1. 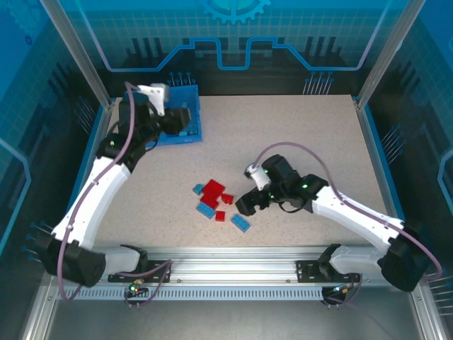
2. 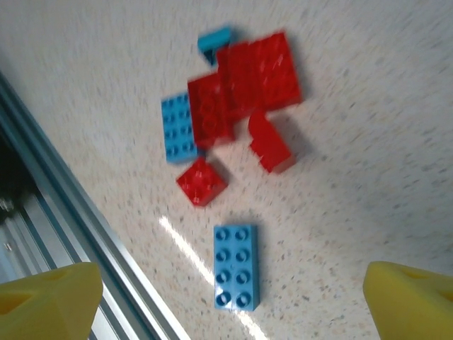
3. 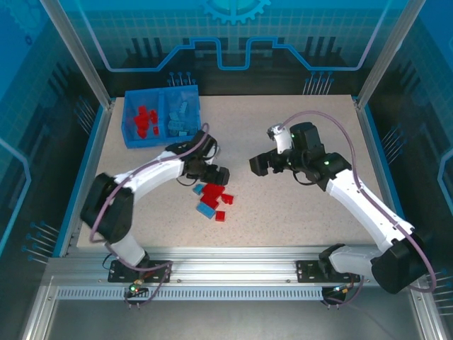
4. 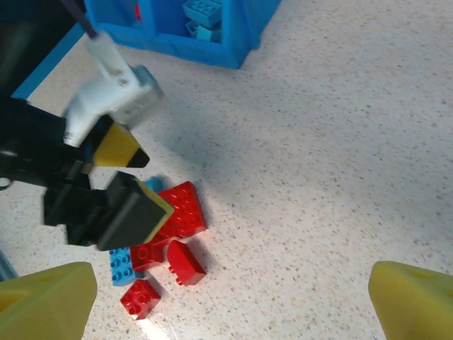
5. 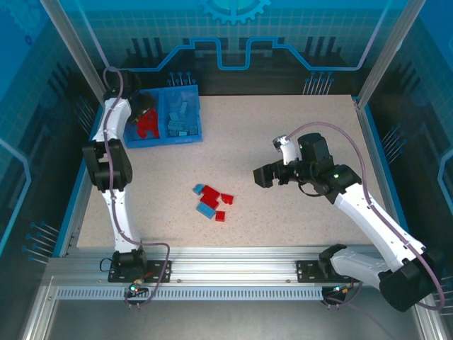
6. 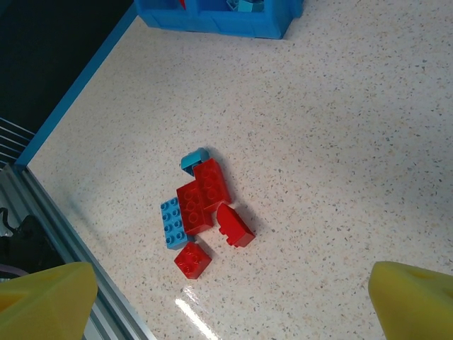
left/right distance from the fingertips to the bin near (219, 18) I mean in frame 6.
1.5 cm left
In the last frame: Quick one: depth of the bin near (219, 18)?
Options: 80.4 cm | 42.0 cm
42.0 cm
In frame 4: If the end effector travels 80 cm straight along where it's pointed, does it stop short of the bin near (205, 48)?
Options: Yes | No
No
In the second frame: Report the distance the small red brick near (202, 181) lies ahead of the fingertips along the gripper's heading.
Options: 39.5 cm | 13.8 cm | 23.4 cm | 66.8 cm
13.8 cm
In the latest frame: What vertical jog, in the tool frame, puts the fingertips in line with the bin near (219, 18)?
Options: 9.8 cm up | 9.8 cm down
9.8 cm up
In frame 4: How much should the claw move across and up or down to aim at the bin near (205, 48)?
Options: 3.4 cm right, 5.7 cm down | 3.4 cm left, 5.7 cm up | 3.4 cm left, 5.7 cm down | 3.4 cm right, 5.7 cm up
3.4 cm left, 5.7 cm up
